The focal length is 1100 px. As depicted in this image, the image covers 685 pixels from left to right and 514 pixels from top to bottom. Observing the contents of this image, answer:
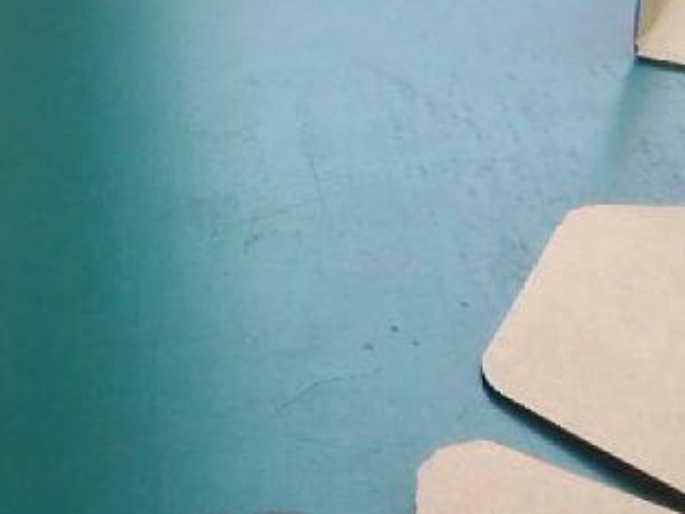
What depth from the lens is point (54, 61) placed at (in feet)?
1.874

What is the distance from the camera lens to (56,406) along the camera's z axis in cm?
37.4

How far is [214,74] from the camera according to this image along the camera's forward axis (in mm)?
559

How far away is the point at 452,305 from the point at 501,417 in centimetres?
5.9

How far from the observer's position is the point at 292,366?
1.281 feet

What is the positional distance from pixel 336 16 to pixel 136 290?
0.248 meters

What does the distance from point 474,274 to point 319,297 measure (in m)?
0.061

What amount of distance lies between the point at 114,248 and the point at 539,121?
0.207 meters

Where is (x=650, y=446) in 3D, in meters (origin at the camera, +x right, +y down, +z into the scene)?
(0.098, 0.061, 0.363)

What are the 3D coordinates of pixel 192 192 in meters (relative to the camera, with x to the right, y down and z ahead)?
(-0.065, -0.028, 0.477)

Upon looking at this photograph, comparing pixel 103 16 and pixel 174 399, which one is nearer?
pixel 174 399

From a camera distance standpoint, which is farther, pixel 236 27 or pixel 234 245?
pixel 236 27

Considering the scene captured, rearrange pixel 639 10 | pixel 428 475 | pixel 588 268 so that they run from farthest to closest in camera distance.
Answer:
pixel 639 10 → pixel 588 268 → pixel 428 475

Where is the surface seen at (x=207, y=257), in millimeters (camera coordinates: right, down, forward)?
(-54, 0, 440)

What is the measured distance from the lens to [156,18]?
610 mm

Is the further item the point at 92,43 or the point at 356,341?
the point at 92,43

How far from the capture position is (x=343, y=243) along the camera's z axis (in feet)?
1.472

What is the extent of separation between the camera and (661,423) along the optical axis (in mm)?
371

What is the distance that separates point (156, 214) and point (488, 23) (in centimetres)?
23.2

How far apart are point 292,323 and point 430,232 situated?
0.079m

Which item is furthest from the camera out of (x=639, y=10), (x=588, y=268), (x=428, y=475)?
(x=639, y=10)

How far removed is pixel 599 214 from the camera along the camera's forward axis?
1.522ft

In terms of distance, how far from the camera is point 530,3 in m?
0.619
